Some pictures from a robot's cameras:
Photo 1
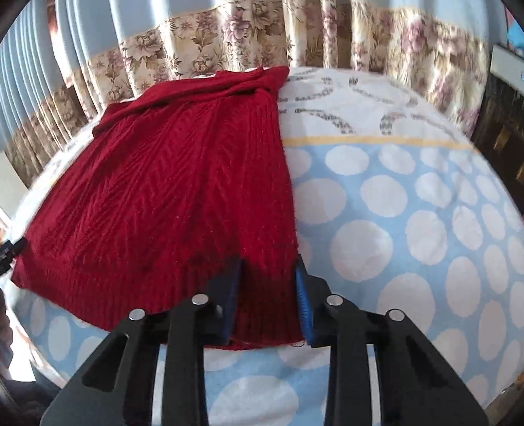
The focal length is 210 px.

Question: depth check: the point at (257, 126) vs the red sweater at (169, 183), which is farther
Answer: the point at (257, 126)

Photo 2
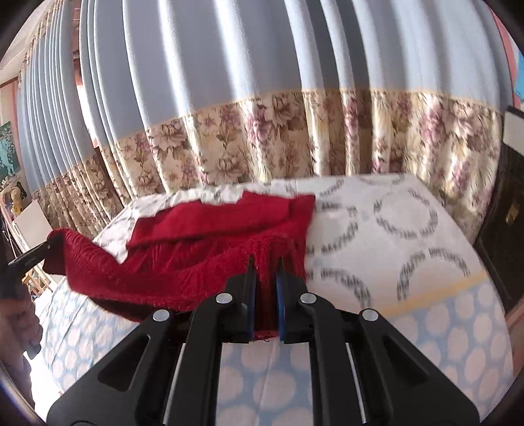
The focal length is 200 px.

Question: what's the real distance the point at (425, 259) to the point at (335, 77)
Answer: around 0.557 meters

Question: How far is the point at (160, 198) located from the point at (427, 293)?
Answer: around 0.771 meters

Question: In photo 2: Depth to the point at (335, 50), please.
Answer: around 0.427 meters

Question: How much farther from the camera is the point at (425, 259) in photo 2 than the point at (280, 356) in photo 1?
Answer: 0.153 meters

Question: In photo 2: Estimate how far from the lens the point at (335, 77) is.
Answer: around 0.501 meters

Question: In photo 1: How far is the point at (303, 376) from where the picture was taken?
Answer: around 0.086 meters

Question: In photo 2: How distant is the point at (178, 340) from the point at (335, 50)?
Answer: around 0.683 meters

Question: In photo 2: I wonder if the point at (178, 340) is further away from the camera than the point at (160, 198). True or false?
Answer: false

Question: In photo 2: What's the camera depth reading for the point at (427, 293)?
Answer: around 0.202 meters

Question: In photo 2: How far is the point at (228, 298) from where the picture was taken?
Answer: around 0.076 meters

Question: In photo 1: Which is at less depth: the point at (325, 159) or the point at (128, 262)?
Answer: the point at (128, 262)

